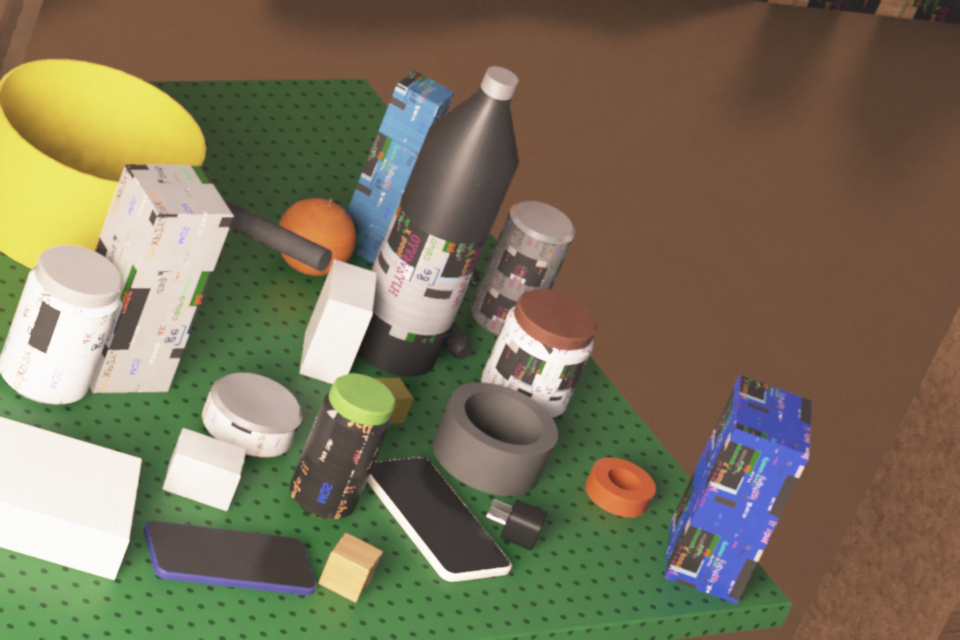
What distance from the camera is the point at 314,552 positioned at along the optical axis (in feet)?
11.212

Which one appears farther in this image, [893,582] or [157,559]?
[893,582]

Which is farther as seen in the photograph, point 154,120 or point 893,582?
point 893,582

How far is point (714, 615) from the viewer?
355.4cm

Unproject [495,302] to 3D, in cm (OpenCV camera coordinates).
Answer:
(1.5, -1.7, 378.1)

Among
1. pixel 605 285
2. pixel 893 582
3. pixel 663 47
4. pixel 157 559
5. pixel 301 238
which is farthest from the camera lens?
pixel 663 47

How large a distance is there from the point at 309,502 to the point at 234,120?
2.066 feet

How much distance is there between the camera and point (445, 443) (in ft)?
11.762

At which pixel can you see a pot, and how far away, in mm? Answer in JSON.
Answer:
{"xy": [98, 143], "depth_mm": 3767}

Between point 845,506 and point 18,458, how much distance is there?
2.310m

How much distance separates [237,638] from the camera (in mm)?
3284

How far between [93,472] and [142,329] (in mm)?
191

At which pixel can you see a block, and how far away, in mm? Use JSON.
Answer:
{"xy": [204, 469], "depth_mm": 3400}

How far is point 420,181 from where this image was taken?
359.4cm

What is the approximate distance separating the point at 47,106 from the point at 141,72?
78.87 inches

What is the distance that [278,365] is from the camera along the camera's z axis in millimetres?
3631

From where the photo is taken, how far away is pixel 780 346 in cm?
572.1

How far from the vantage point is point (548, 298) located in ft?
12.118

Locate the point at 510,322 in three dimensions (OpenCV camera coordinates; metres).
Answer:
(0.028, 0.002, 3.673)
